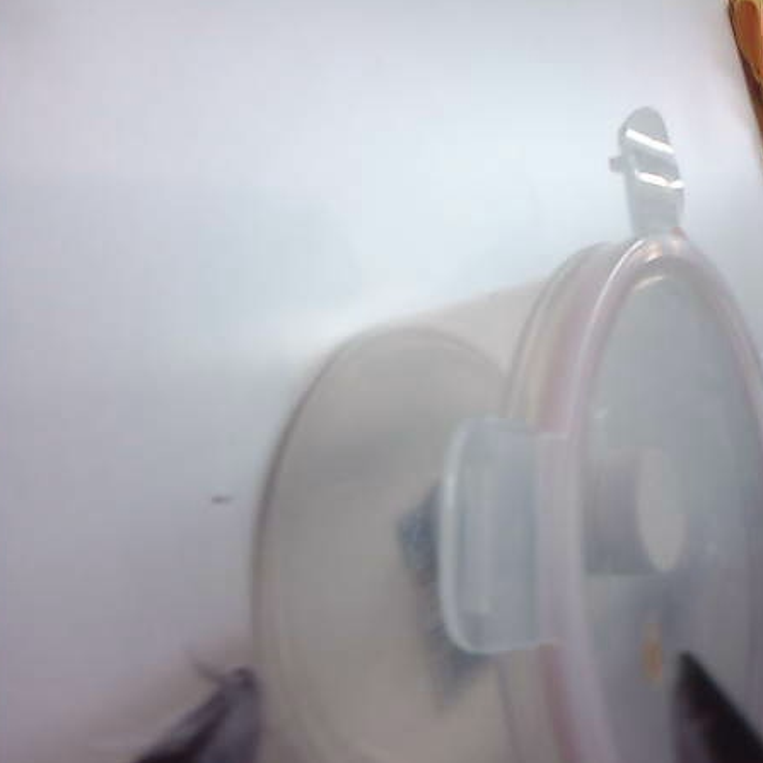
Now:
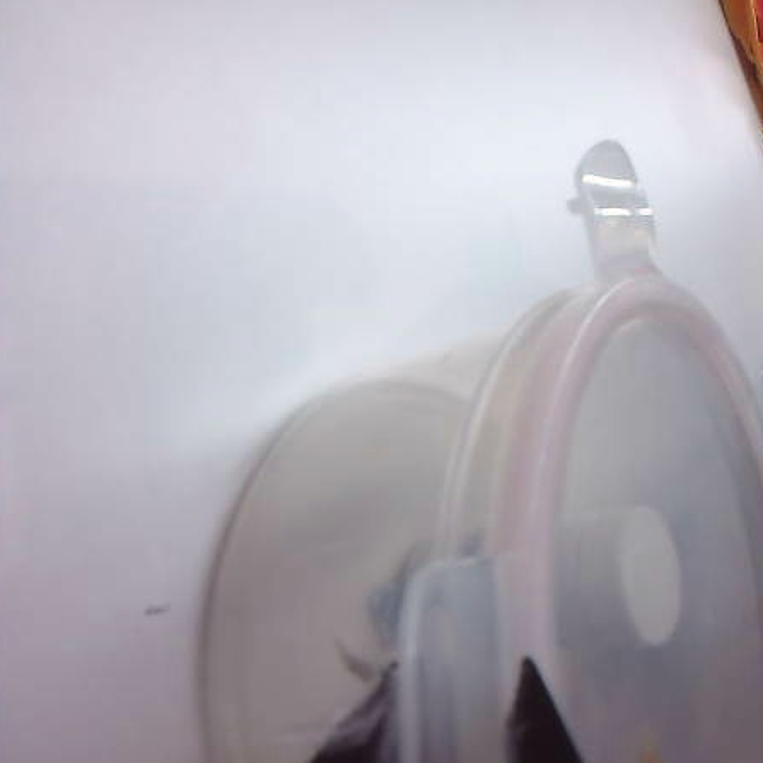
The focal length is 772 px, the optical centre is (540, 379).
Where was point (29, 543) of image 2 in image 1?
[120, 422]
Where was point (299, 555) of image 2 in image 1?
[341, 472]
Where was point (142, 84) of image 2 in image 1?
[231, 30]
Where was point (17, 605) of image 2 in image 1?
[107, 474]
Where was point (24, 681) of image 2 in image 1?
[108, 543]
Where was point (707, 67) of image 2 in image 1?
[716, 82]
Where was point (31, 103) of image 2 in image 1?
[139, 33]
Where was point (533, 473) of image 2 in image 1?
[580, 382]
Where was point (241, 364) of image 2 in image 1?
[300, 293]
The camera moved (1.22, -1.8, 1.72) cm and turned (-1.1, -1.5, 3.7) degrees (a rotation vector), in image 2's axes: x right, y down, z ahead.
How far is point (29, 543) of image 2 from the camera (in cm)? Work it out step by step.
In image 1: (120, 422)
Lens distortion: small
Without the rotation = (120, 422) rotated by (1.1, 1.5, -3.7) degrees = (149, 433)
Shift in x = 149 - 29 = 120 px
Pixels from centre = 149 - 540 = -391 px
Depth = (focal length * move right - pixels from centre * move ahead) / shift = (772 * 1.22 - (-391) * 1.72) / 120 = (941.84 - (-672.52)) / 120 = 1614.36 / 120 = 13.5 cm
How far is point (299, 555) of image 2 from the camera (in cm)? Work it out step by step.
In image 1: (341, 472)
Lens distortion: small
Without the rotation = (341, 472) rotated by (1.1, 1.5, -3.7) degrees = (369, 468)
Shift in y = 468 - 555 = -87 px
Pixels from centre = 468 - 379 = 89 px
Depth = (focal length * move down - pixels from centre * move ahead) / shift = (772 * (-1.8) - 89 * 1.72) / (-87) = (-1389.6 - 153.08) / (-87) = -1542.68 / (-87) = 17.7 cm
